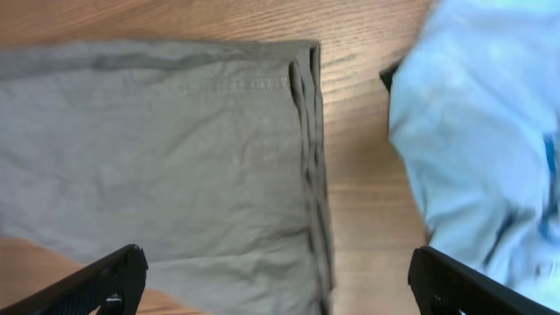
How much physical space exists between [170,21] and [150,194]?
208 millimetres

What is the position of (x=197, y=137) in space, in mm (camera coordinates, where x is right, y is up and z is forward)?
(-92, 21, 325)

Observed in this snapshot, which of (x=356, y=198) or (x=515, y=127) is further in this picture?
(x=356, y=198)

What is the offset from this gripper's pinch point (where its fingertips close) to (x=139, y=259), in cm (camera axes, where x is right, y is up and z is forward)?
(-4.5, 0.1, -0.3)

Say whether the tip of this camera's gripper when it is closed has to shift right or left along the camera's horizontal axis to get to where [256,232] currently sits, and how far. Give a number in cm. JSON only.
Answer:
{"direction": "left", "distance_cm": 2.4}

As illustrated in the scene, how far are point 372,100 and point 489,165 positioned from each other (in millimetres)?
108

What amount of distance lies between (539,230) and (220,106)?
30.3cm

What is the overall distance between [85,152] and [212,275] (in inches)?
9.22

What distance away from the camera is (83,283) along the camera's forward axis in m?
0.07

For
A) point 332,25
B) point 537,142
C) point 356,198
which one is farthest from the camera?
point 356,198

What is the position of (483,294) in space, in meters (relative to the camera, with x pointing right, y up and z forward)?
(0.046, -0.031, 0.063)

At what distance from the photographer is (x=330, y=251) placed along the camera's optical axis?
30.8 centimetres

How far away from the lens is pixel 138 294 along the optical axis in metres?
0.09

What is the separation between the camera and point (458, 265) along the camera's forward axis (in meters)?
0.08

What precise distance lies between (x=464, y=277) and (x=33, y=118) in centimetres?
50.7

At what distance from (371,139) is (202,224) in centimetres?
21.8

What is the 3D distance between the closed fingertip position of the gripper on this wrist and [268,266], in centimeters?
25.5

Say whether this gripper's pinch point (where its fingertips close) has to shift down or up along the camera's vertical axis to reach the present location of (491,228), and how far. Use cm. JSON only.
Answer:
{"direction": "down", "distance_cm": 2.8}

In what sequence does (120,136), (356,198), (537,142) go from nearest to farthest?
1. (537,142)
2. (356,198)
3. (120,136)

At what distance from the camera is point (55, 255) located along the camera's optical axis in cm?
43.6

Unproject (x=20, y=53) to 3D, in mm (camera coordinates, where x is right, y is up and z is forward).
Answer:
(-340, 136, 373)

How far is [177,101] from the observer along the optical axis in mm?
323

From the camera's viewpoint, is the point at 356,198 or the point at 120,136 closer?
the point at 356,198

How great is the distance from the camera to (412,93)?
23.3 centimetres

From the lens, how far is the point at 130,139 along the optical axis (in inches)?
13.84

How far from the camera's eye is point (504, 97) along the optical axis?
0.21 metres

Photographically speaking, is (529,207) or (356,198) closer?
(529,207)
